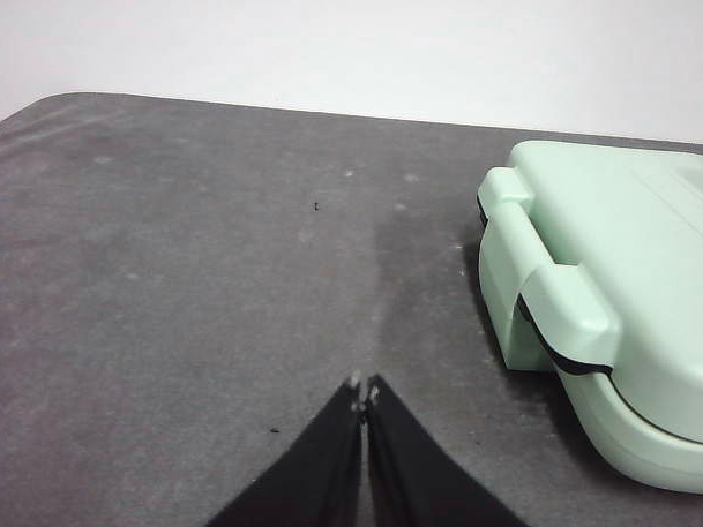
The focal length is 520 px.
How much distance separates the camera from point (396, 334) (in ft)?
1.047

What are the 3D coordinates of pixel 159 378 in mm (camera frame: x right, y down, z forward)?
(-99, 60, 274)

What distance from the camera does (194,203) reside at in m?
0.445

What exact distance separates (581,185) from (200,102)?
52.2 cm

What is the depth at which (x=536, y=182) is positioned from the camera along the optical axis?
326mm

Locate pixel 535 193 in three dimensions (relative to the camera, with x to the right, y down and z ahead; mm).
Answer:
(113, -43, 320)

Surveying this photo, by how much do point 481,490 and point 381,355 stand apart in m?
0.228

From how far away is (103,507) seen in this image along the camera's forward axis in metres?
0.214

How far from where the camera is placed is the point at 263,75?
0.663 meters

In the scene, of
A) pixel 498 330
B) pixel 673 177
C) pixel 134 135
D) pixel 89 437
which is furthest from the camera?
pixel 134 135

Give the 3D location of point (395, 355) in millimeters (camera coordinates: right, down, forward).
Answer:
(25, 54, 303)

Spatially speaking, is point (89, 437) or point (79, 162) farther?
point (79, 162)

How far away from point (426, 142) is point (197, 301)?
0.382 metres

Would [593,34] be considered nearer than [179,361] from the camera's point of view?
No

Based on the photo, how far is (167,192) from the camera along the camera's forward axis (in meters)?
0.458

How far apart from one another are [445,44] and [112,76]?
1.350 feet

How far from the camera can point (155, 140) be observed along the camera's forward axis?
56.3cm

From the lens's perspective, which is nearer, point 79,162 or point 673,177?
point 673,177

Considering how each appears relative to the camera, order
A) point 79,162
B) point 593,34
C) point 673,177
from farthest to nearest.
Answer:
point 593,34 → point 79,162 → point 673,177

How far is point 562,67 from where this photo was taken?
66.5cm

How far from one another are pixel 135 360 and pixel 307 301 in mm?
107

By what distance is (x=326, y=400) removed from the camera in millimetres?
270

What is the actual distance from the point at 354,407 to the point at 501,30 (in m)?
0.652
